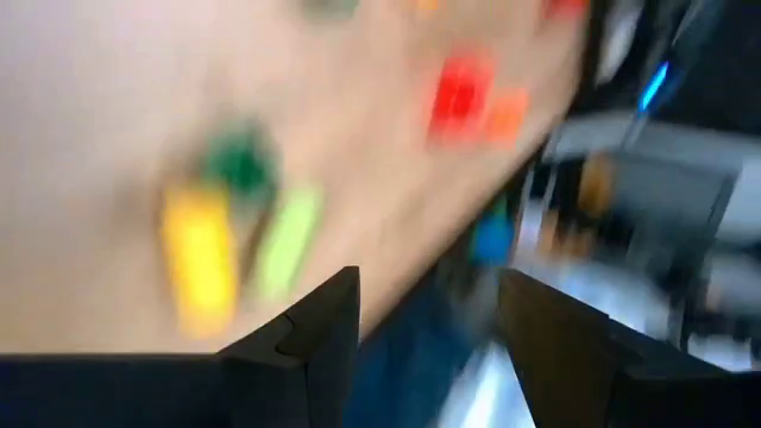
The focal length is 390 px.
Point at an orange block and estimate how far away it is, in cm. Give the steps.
Location: (505, 114)
Opposite edges: (497, 140), (515, 89)
Apparent span = sqrt((515 - 497)^2 + (140 - 89)^2) = 54 px
True span ≈ 6.6 cm
Depth = focal length * true span / apparent span = 390 * 6.6 / 54 = 47.7 cm
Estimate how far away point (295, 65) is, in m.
0.23
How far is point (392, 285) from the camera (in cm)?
39.7
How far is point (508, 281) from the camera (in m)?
0.10
